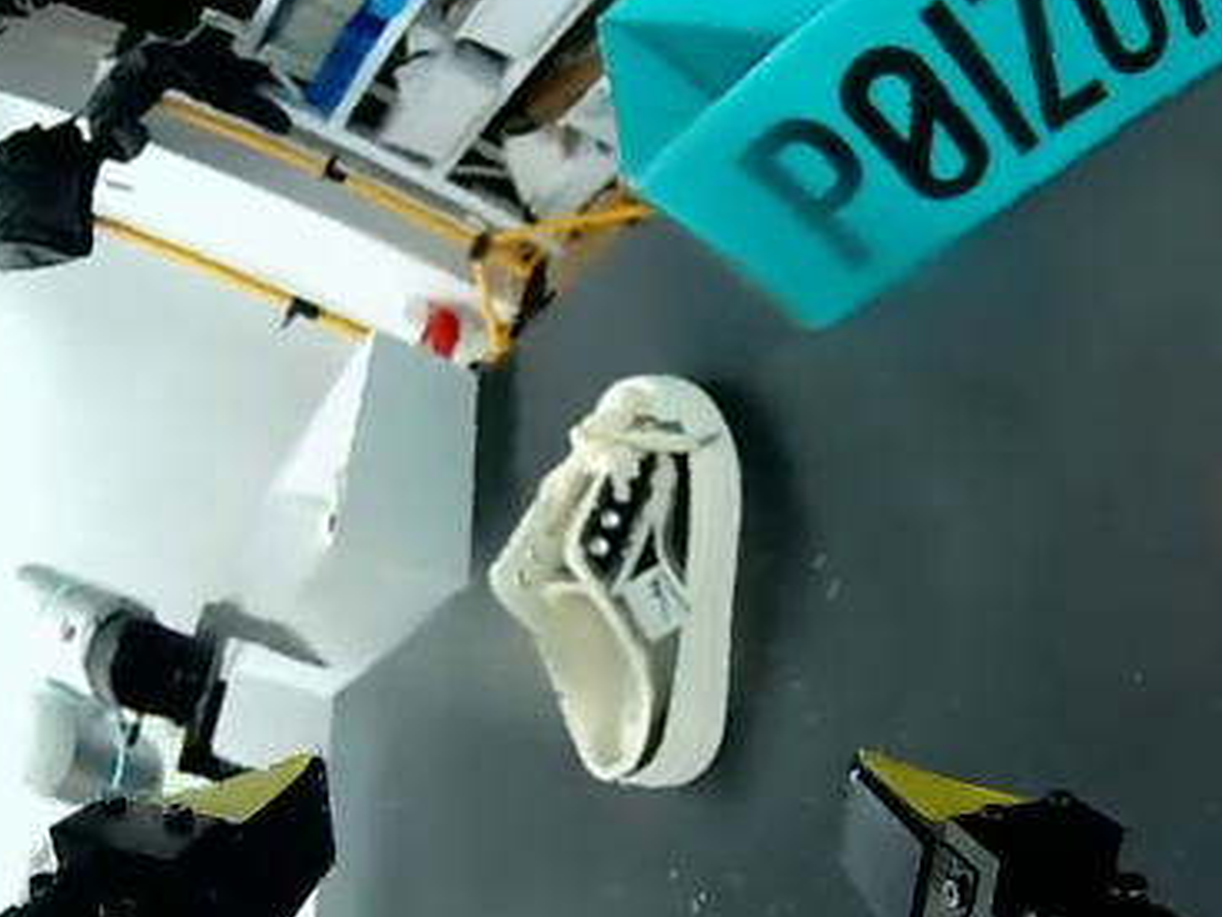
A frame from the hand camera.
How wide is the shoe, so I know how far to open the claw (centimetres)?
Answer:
14.1 centimeters.
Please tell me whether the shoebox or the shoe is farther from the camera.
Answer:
The shoe.
